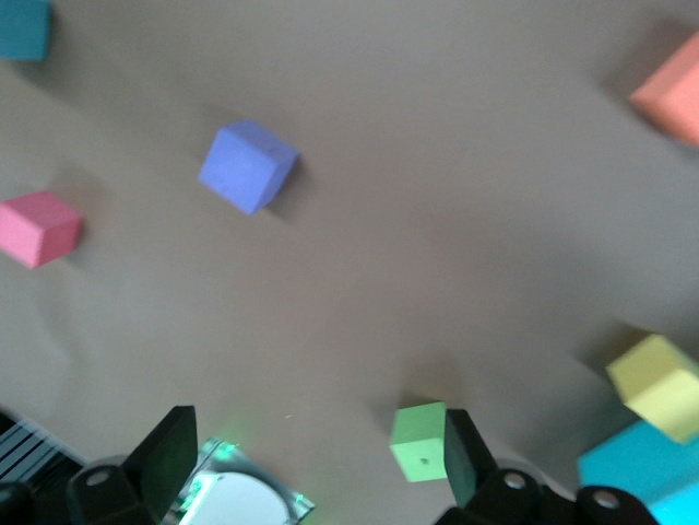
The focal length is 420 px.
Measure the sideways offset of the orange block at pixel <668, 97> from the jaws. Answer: 23.7 centimetres right.
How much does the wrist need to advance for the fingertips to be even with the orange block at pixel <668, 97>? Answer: About 15.1 centimetres.
